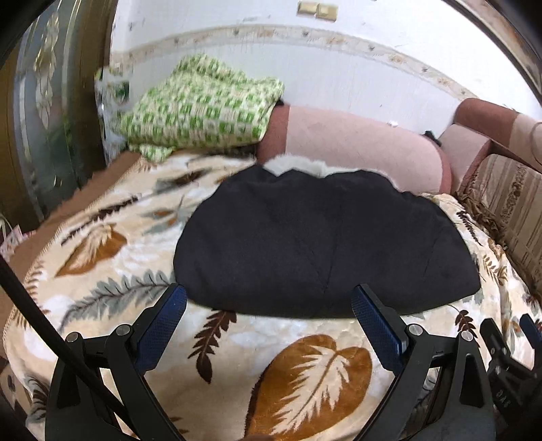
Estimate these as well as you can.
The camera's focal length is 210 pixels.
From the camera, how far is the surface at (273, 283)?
20.5 centimeters
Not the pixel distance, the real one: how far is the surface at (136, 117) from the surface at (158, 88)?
16.1 centimeters
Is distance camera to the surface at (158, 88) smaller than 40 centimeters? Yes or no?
No
